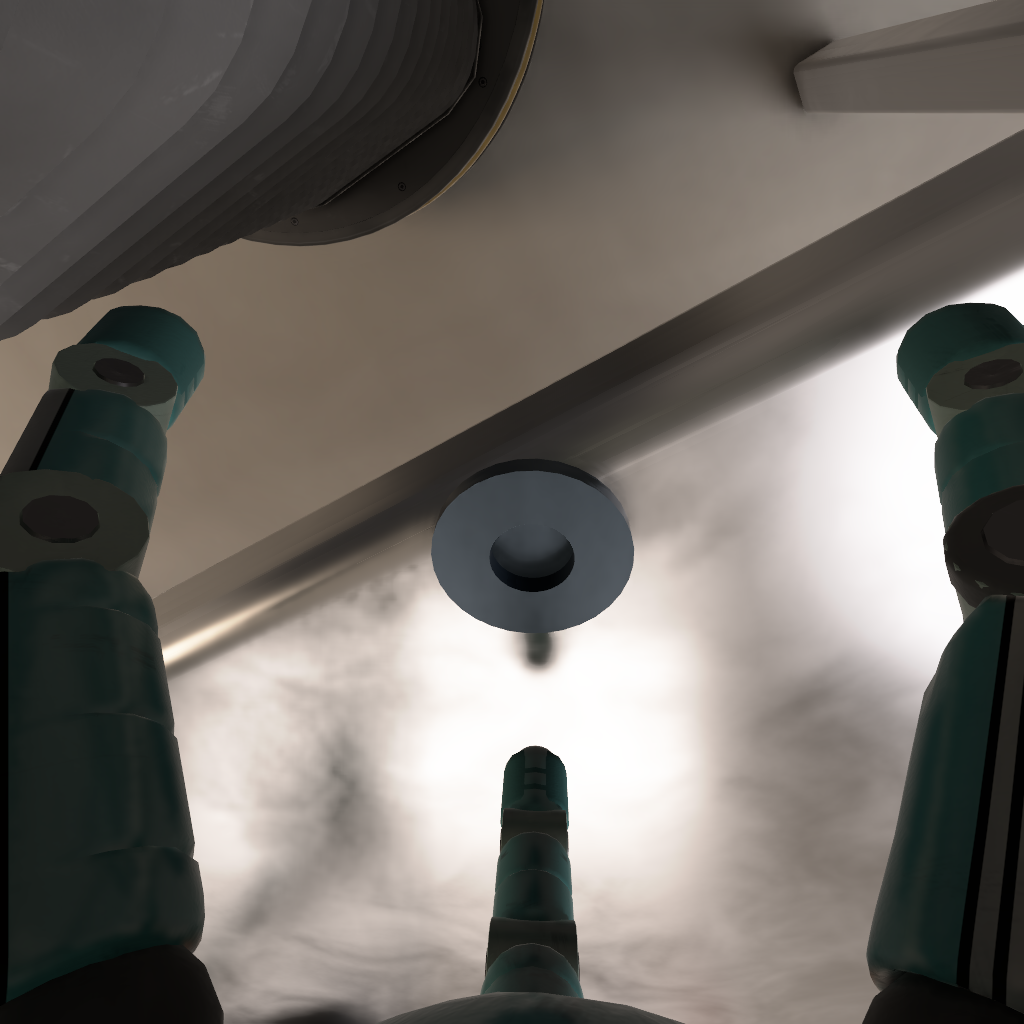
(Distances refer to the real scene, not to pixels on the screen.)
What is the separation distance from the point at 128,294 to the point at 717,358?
1.110m

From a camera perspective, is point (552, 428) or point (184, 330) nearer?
point (184, 330)

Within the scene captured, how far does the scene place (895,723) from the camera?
0.195 m

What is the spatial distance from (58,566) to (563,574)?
118 millimetres

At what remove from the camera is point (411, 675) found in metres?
0.193

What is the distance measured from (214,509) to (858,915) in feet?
3.933

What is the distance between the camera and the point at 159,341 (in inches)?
4.05

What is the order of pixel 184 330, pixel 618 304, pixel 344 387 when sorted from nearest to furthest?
pixel 184 330, pixel 618 304, pixel 344 387

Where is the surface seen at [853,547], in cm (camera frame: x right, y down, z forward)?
(8.8, 0.9, 15.9)

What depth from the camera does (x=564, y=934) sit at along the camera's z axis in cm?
12.2

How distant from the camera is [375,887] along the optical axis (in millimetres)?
266

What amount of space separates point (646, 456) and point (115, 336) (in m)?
0.109

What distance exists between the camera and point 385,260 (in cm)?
93.4

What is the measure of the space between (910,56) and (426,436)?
79.2cm

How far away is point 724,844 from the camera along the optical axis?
236mm

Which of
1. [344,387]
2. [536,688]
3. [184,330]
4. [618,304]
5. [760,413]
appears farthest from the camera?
[344,387]

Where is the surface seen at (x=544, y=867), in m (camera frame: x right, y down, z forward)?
(0.007, 0.080, 0.139)

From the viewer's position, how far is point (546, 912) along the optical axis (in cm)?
12.8

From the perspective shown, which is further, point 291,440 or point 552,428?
point 291,440

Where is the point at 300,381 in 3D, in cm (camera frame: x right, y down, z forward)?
(-35.9, -22.2, 104.7)

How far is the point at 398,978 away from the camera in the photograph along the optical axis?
31.6 centimetres

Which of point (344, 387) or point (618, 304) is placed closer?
point (618, 304)

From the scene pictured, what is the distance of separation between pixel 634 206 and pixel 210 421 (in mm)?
793
